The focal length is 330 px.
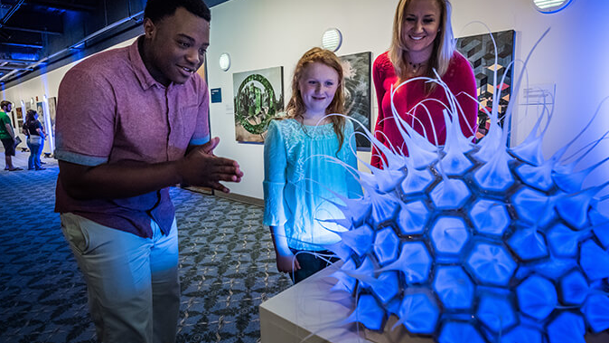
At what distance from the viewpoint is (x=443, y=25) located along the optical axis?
124 cm

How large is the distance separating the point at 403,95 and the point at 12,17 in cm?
1086

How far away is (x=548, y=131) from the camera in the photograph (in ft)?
9.37

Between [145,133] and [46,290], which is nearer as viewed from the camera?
[145,133]

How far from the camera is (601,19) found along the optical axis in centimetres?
246

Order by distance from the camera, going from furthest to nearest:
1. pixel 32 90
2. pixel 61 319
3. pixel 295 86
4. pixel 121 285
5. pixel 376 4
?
1. pixel 32 90
2. pixel 376 4
3. pixel 61 319
4. pixel 295 86
5. pixel 121 285

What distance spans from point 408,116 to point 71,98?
111 cm

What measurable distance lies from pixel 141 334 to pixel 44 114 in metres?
15.2

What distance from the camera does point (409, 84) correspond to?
4.13 feet

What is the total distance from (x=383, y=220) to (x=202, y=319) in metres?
2.13

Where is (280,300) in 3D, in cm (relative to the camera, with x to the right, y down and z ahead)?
(-5, 27, 69)

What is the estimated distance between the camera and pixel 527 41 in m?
2.79

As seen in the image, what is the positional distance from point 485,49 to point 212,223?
143 inches

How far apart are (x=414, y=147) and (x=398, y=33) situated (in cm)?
92

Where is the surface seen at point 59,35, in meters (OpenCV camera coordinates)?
(-7.59, -4.19, 9.74)

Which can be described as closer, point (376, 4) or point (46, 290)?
point (46, 290)

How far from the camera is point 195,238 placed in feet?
12.5

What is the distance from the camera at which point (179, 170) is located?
0.98 metres

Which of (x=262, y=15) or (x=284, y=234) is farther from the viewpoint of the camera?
(x=262, y=15)

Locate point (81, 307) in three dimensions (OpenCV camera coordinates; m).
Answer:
(-1.67, 1.01, 2.42)

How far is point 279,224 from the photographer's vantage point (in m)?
1.30

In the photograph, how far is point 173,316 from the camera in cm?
152

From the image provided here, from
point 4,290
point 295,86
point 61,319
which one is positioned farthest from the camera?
point 4,290
